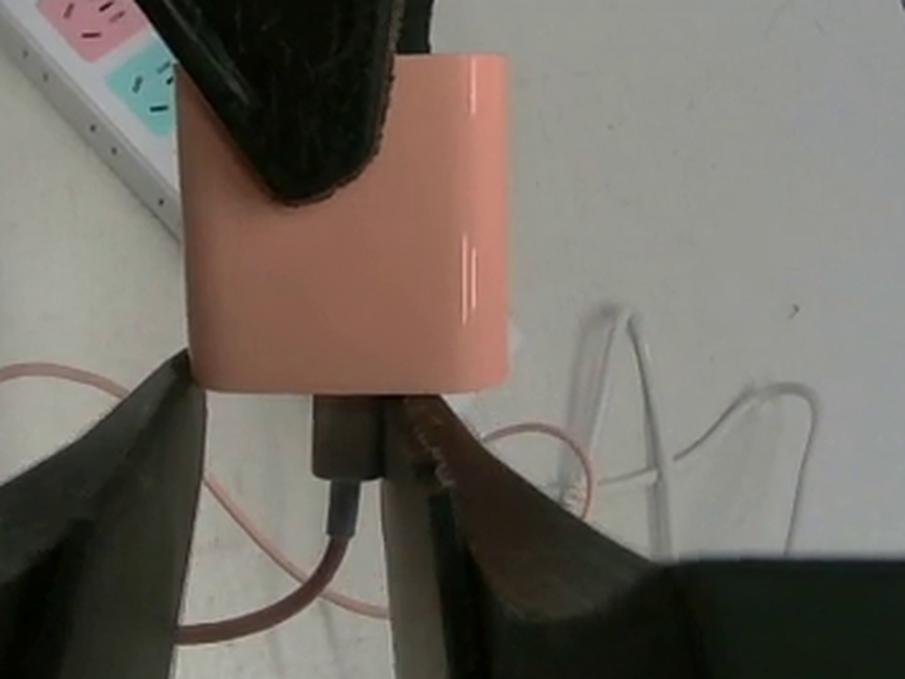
Q1. If the plug is dragged toward the power strip, which side of the plug leads, right or left?
A1. left

Q2. If a sheet were pulled sideways across the picture so it covered the power strip before the plug, which side would it come from, right or left?
A2. left

Q3. If the power strip were moved to exactly where the plug is, would it look bigger in the photo?
A3. yes

Q4. Subtracting the camera distance of the power strip from that of the plug, is the result positive or negative?
A4. negative

